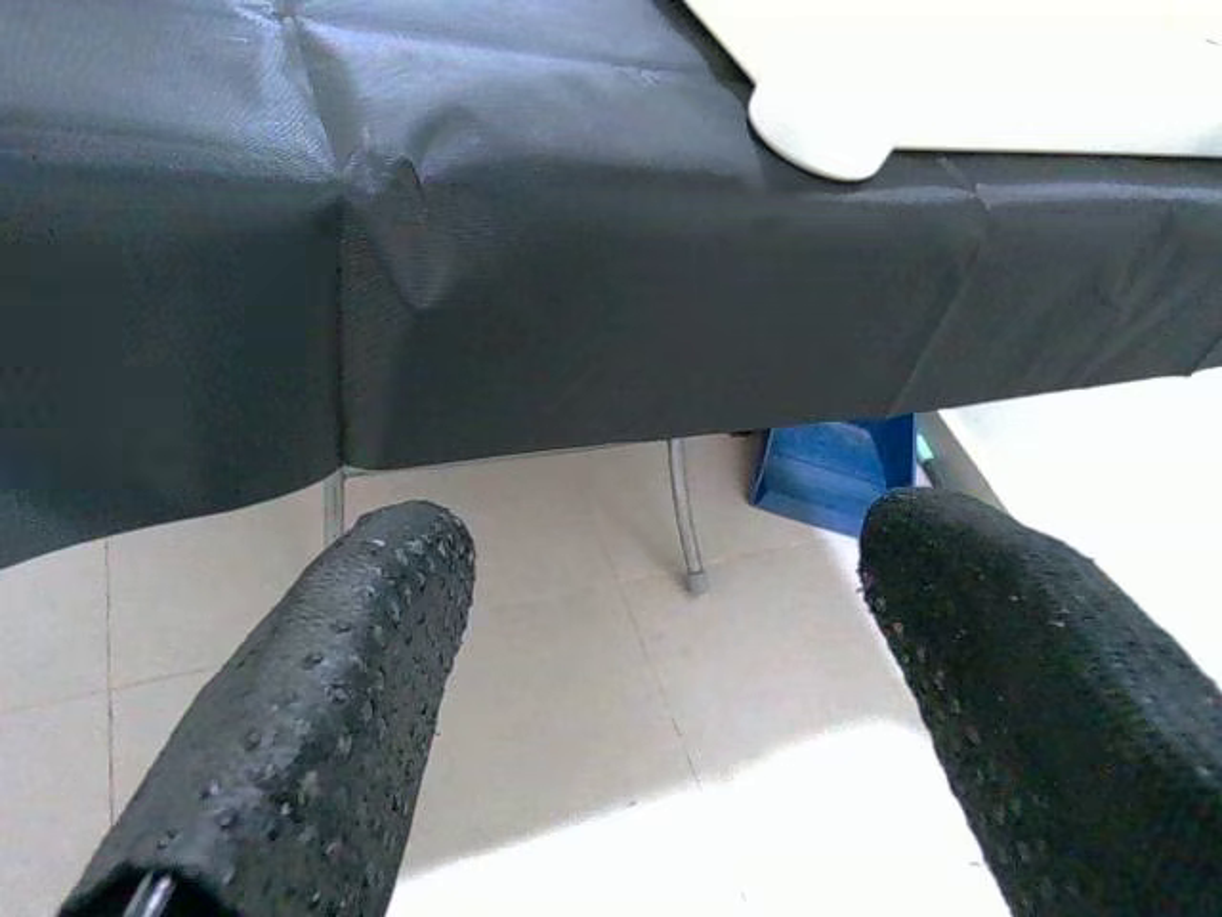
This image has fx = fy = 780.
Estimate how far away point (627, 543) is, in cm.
103.0
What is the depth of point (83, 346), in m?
0.227
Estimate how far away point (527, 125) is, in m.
0.257
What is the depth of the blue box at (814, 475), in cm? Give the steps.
Real size ≈ 22.2 cm
Edges: (757, 475), (913, 475)
Size in pixels = 913 - 757 = 156 px
Depth = focal length · real size / size in pixels = 780 · 22.2 / 156 = 111.0 cm
